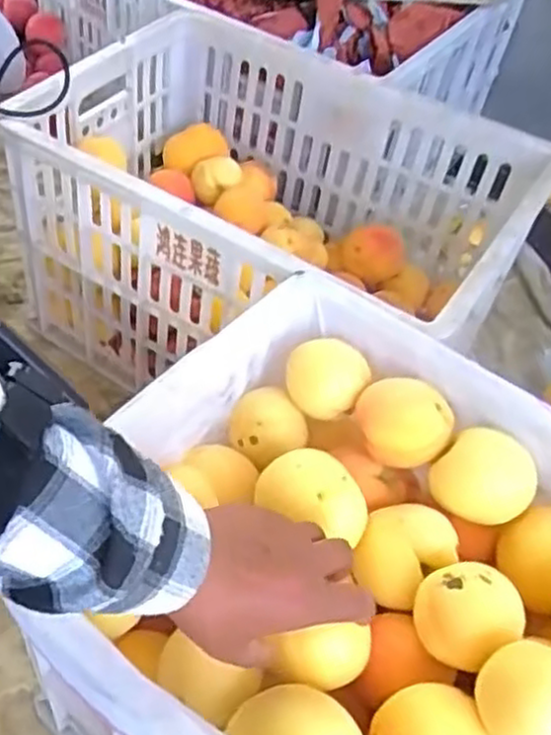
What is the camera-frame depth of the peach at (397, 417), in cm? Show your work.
Edges: (353, 418), (455, 418)
Actual size across the view ≈ 7.6 cm
Size in the image = 455 − 353 = 102 px
Focal length ≈ 740 px
Distance from the camera = focal length × actual size / size in the image = 740 × 7.6 / 102 = 55.1 cm
